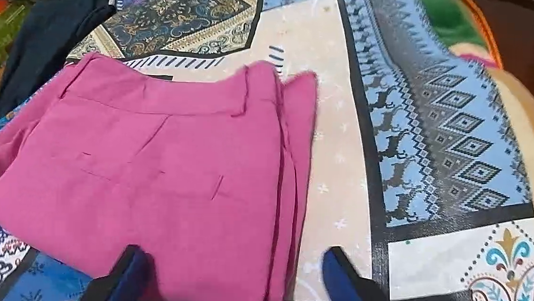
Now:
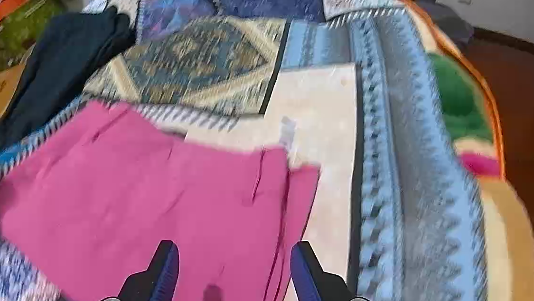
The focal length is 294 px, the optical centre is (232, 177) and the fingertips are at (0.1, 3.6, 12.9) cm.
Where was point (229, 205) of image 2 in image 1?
[221, 121]
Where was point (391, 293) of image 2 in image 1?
[420, 175]
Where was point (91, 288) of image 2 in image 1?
[68, 236]
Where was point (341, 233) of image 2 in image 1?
[350, 127]
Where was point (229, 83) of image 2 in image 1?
[212, 28]
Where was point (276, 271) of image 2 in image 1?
[285, 174]
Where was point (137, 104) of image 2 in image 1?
[121, 60]
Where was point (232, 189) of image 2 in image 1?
[221, 110]
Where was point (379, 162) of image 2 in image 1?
[375, 64]
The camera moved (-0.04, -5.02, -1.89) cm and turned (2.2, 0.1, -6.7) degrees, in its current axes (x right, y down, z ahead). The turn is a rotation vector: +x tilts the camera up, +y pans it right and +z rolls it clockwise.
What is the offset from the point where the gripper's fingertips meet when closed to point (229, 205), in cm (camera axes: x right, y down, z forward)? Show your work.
Same point in image 1: (221, 121)
Lens distortion: small
Corrected for the turn = (221, 121) rotated by (-2.2, -0.1, 6.7) degrees = (226, 132)
Shift in y = 132 - 205 = -73 px
Pixels from centre = 132 - 177 = -45 px
Depth = (focal length * move down - pixels from centre * move ahead) / shift = (294 * (-5.02) - (-45) * (-1.89)) / (-73) = (-1475.88 - 85.05) / (-73) = -1560.93 / (-73) = 21.4 cm
Right of the camera = (x - centre x) * depth / focal length = (229 - 232) * 21.4 / 294 = -0.2 cm
Down from the camera = (y - centre y) * depth / focal length = (205 - 177) * 21.4 / 294 = 2.0 cm
Offset = (right, down, depth) - fingertips = (-0.2, 2.0, 21.4) - (0.1, 3.6, 12.9) = (-0.3, -1.6, 8.5) cm
Would closing now pinch that exact spot? no
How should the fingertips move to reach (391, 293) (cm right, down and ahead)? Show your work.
Same point in image 1: (420, 175)
Lens distortion: too large to triangulate
Estimated depth ≈ 13.7 cm
Right of the camera ≈ 8.9 cm
Down from the camera ≈ 6.5 cm
Offset = (right, down, depth) - fingertips = (8.9, 6.5, 13.7) - (0.1, 3.6, 12.9) = (8.8, 2.9, 0.8) cm
Would closing now pinch that exact spot? no
